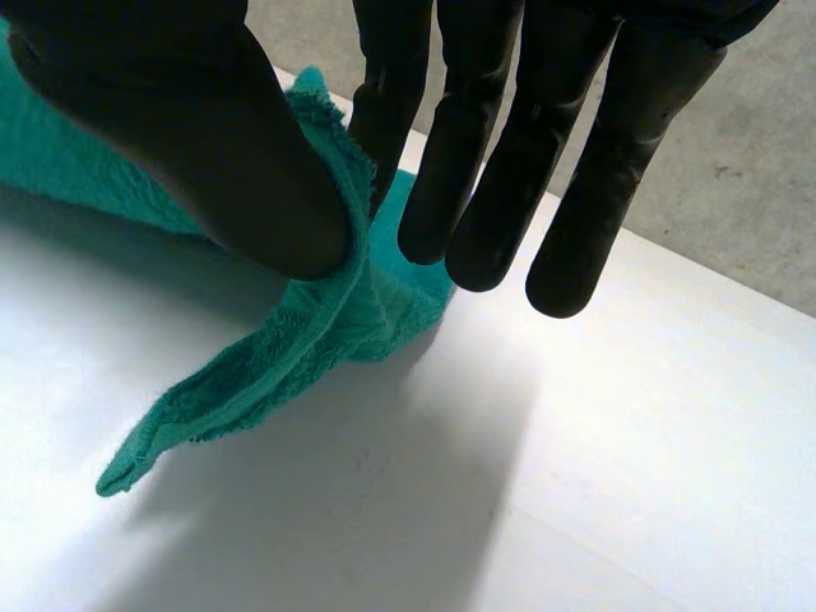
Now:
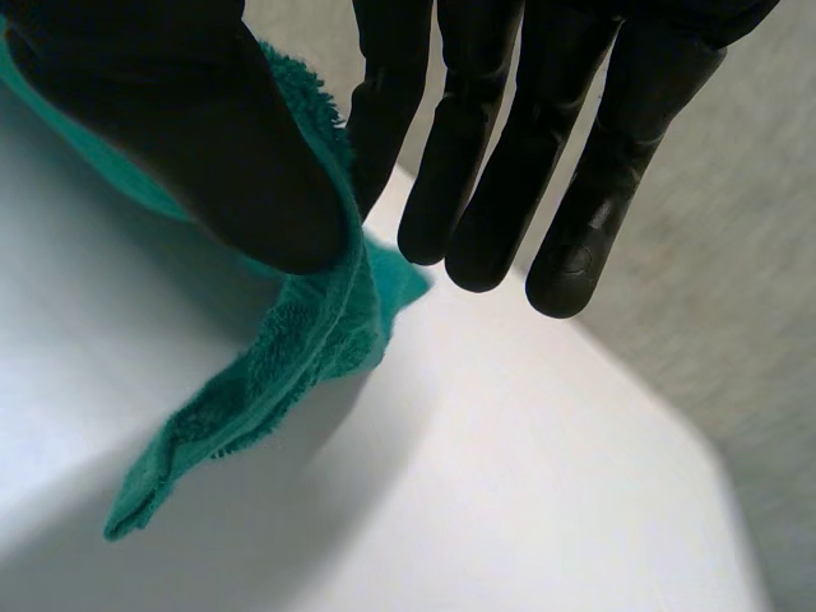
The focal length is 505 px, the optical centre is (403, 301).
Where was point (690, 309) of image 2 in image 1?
[795, 196]
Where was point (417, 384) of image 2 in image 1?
[551, 322]
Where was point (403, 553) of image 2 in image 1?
[618, 487]
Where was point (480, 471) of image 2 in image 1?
[653, 393]
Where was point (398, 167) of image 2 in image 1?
hidden
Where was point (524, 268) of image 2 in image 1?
hidden
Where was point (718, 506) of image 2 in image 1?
out of view
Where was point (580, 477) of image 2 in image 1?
[753, 385]
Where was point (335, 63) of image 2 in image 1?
[348, 57]
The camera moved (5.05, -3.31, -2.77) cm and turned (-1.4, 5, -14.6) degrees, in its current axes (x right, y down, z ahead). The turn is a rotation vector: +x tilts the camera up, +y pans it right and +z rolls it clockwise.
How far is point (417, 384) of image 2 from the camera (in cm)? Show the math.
Same point in image 1: (551, 322)
Lens distortion: small
With the camera's turn undone = (551, 322) rotated by (1.4, -5, 14.6) degrees = (496, 340)
Shift in x = 496 - 417 = 79 px
Pixels from centre = 496 - 403 = 93 px
Depth = (focal length · move right - pixels from centre · move ahead) / shift = (505 · 5.05 - 93 · (-2.77)) / 79 = (2550.25 - (-257.61)) / 79 = 2807.86 / 79 = 35.5 cm
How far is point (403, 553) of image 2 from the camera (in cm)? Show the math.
Same point in image 1: (618, 487)
Lens distortion: small
With the camera's turn undone = (618, 487) rotated by (1.4, -5, 14.6) degrees = (517, 509)
Shift in x = 517 - 403 = 114 px
Pixels from centre = 517 - 403 = 114 px
Depth = (focal length · move right - pixels from centre · move ahead) / shift = (505 · 5.05 - 114 · (-2.77)) / 114 = (2550.25 - (-315.78)) / 114 = 2866.03 / 114 = 25.1 cm
